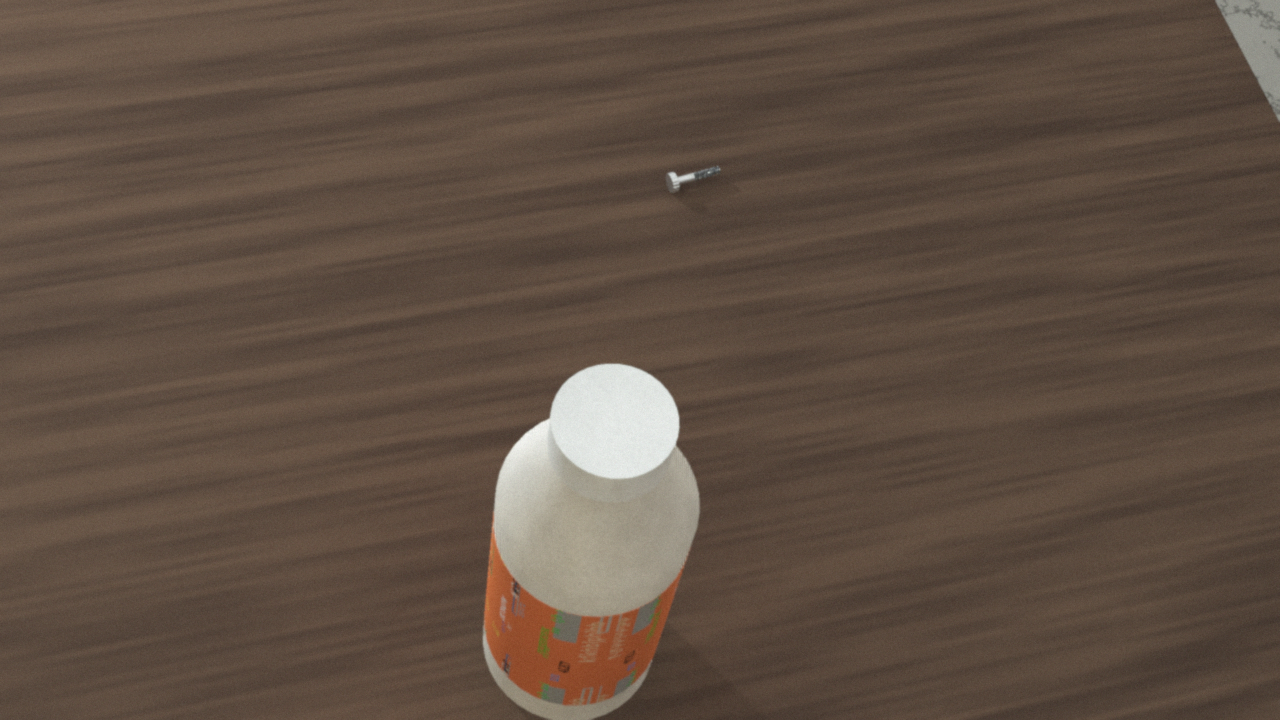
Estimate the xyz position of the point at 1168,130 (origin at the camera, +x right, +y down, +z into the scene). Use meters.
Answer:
(0.198, -0.086, 0.649)

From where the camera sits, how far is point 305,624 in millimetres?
517

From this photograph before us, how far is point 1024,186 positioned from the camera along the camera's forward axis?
0.629 meters

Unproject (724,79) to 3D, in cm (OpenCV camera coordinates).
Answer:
(3.1, -10.3, 63.8)

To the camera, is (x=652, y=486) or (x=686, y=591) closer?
(x=652, y=486)

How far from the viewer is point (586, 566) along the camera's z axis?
1.378ft

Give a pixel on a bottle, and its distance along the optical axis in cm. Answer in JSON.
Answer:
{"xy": [588, 545], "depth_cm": 41.6}

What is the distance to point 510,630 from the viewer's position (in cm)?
47.0

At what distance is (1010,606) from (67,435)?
0.300m

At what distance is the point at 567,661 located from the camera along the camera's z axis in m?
0.467

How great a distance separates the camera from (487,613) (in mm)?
492

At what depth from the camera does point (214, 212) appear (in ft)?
1.919

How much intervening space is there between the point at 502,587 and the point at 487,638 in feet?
0.173

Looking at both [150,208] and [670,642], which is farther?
[150,208]

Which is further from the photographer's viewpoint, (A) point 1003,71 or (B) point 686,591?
(A) point 1003,71

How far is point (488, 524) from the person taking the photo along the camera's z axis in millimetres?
539

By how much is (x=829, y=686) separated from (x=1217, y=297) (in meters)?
0.210

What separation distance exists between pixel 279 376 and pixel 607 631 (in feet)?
0.545
